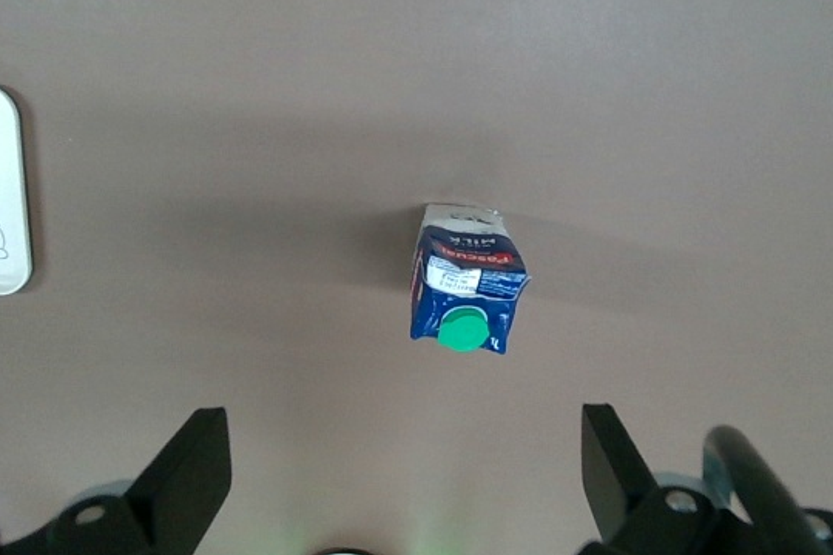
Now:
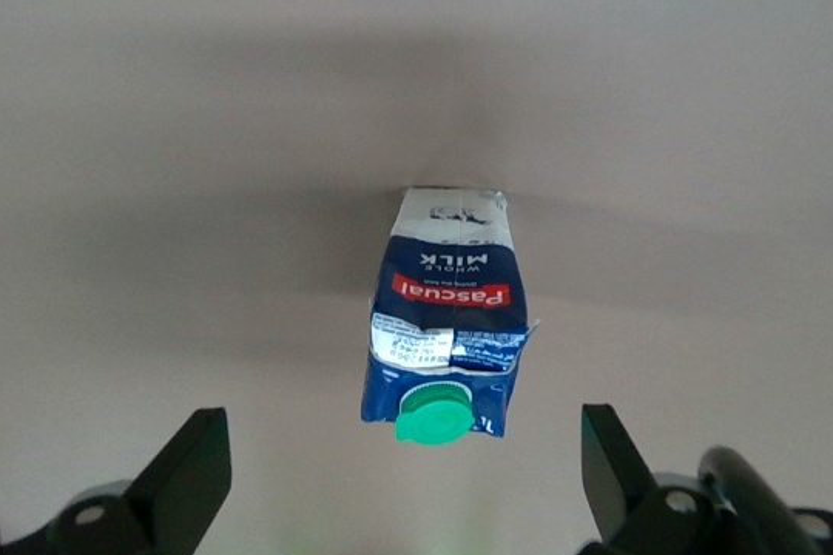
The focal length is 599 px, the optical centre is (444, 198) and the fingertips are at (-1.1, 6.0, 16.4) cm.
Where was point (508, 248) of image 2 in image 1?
[507, 238]
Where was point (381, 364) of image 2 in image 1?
[433, 290]
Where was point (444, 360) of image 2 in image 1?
[473, 289]
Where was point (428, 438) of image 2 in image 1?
[457, 344]
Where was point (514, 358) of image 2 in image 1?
[517, 290]
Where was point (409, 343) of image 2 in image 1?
[453, 275]
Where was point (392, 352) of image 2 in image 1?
[441, 282]
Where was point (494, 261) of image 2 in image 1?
[499, 242]
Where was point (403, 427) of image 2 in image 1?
[443, 334]
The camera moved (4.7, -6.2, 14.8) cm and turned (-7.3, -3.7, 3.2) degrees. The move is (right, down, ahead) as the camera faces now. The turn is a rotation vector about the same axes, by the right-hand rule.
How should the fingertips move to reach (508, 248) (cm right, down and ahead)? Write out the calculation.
Same point in image 1: (507, 238)
Lens distortion: small
Corrected for the turn = (507, 238) rotated by (7.3, 3.7, -3.2) degrees = (546, 157)
Parallax in y = 157 - 248 = -91 px
Pixels from centre = 157 - 198 = -41 px
Depth = (focal length * move down - pixels from centre * move ahead) / parallax = (599 * (-6.2) - (-41) * 14.8) / (-91) = (-3713.8 - (-606.8)) / (-91) = -3107 / (-91) = 34.1 cm
Right of the camera = (x - centre x) * depth / focal length = (508 - 444) * 34.1 / 599 = 3.6 cm
Down from the camera = (y - centre y) * depth / focal length = (248 - 198) * 34.1 / 599 = 2.8 cm
Offset = (right, down, depth) - fingertips = (3.6, 2.8, 34.1) - (-1.1, 6.0, 16.4) = (4.7, -3.2, 17.7) cm
Would closing now pinch that exact spot? no
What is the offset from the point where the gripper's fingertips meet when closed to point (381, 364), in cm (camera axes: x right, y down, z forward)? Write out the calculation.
Same point in image 1: (433, 290)
Lens distortion: small
Corrected for the turn = (433, 290) rotated by (7.3, 3.7, -3.2) degrees = (475, 212)
Parallax in y = 212 - 364 = -152 px
Pixels from centre = 212 - 198 = 14 px
Depth = (focal length * move down - pixels from centre * move ahead) / parallax = (599 * (-6.2) - 14 * 14.8) / (-152) = (-3713.8 - 207.2) / (-152) = -3921 / (-152) = 25.8 cm
Right of the camera = (x - centre x) * depth / focal length = (381 - 444) * 25.8 / 599 = -2.7 cm
Down from the camera = (y - centre y) * depth / focal length = (364 - 198) * 25.8 / 599 = 7.1 cm
Offset = (right, down, depth) - fingertips = (-2.7, 7.1, 25.8) - (-1.1, 6.0, 16.4) = (-1.6, 1.1, 9.4) cm
Would closing now pinch that exact spot? no
